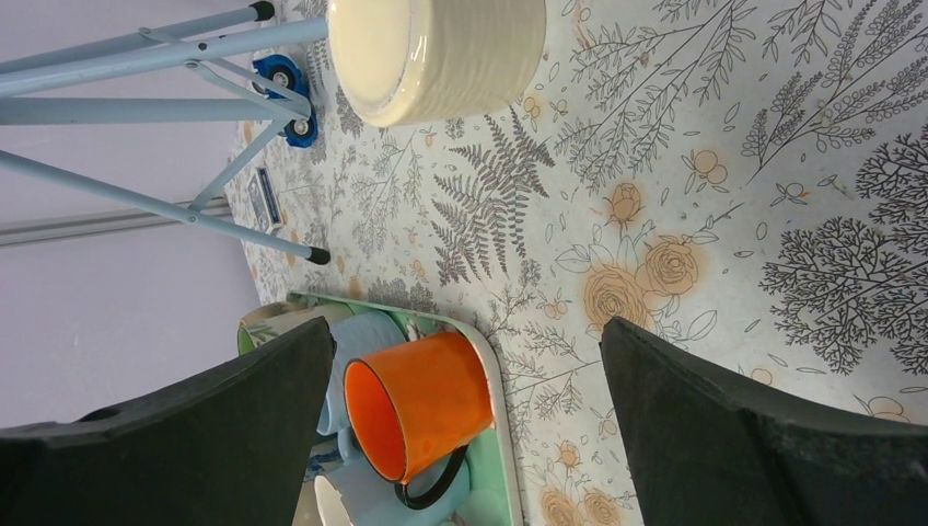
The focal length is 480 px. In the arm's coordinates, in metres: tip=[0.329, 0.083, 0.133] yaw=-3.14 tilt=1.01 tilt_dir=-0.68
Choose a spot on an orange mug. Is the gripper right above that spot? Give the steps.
Orange mug: at (417, 393)
Where the gripper would land: (676, 254)
Offset right in the image ≈ -0.124 m
Offset up in the image ≈ -0.109 m
Image right, in the arm's axes = (cos(yaw), sin(yaw)) = (cos(-3.14), sin(-3.14)) = (-1.000, -0.002)
Image up, in the arm's axes = (-sin(yaw), cos(yaw)) = (0.002, -1.000)
Move = offset right · image right + offset up · image up = -0.124 · (-1.000, -0.002) + (-0.109) · (0.002, -1.000) = (0.124, 0.109) m
New position = tip + move = (0.329, 0.083) + (0.124, 0.109) = (0.453, 0.192) m
Length of the move = √(0.124² + 0.109²) = 0.165 m
Lined up (within 0.02 m)? 0.165 ≥ 0.02, so no
